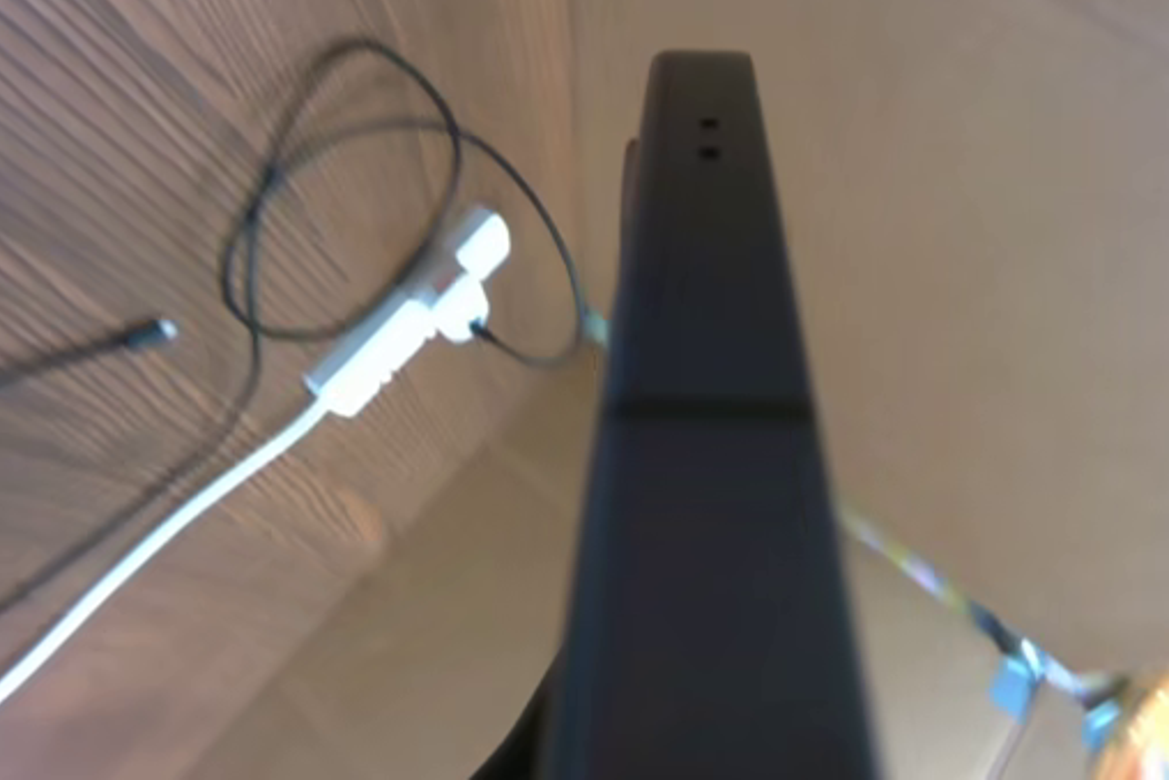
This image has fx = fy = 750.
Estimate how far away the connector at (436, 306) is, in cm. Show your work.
Real span ≈ 20.4 cm
Edge pixels: (333, 412), (507, 234)
Span in the image = √((507 − 333)² + (412 − 234)²) = 249 px
Depth = focal length × real span ÷ span in the image = 750 × 20.4 ÷ 249 = 61.4 cm
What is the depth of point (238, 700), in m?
0.85
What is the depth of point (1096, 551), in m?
0.71
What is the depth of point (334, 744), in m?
0.88
